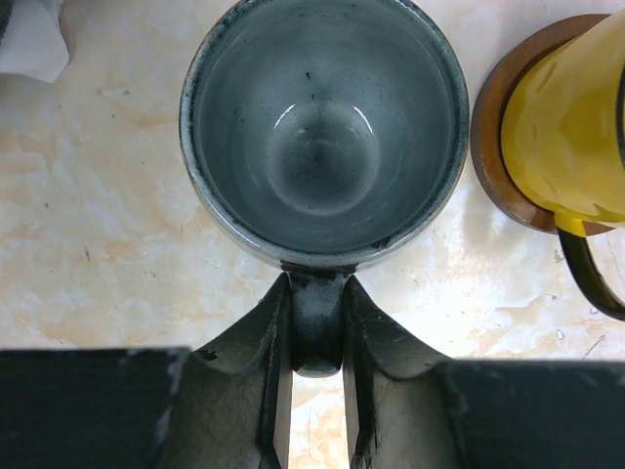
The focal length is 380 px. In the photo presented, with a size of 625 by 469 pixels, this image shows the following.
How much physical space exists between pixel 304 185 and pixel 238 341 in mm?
64

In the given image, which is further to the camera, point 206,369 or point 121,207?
point 121,207

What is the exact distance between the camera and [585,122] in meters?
0.126

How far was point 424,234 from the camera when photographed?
0.690ft

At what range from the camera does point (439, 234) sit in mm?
210

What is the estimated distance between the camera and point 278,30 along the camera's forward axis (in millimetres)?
112

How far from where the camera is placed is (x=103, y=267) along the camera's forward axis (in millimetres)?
212

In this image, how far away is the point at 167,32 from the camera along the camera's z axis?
19.4 centimetres

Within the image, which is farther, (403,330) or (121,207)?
(121,207)

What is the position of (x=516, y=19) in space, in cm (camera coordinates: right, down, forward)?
(10.2, -11.1, 19.3)

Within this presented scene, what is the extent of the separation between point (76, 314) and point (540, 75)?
0.267m

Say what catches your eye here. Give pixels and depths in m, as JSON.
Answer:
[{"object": "yellow cup", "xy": [571, 137], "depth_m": 0.134}, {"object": "grey-green cup", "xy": [324, 127], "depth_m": 0.132}]

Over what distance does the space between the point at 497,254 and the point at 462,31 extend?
119 mm

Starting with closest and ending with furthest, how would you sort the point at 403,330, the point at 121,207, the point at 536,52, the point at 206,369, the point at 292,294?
the point at 206,369 < the point at 403,330 < the point at 292,294 < the point at 536,52 < the point at 121,207

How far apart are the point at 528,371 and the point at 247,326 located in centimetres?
7.1

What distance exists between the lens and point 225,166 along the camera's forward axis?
116 millimetres

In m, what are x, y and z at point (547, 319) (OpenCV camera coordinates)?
(0.132, 0.048, 0.218)

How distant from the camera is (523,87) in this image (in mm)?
175
